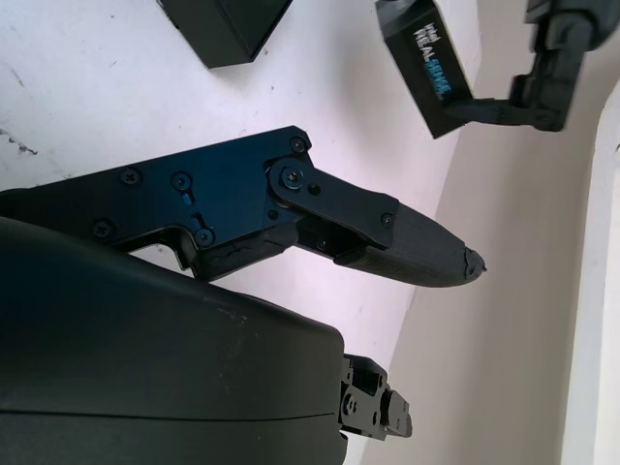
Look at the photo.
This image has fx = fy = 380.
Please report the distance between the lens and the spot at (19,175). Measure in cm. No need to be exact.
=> Roughly 17 cm from the viewpoint.
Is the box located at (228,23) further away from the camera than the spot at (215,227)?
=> Yes.
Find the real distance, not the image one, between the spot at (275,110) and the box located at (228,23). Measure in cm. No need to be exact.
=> Around 11 cm, point to point.
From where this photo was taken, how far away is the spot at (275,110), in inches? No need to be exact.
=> Somewhere near 12 in.
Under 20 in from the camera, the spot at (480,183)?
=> No.
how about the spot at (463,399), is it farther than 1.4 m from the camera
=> No.
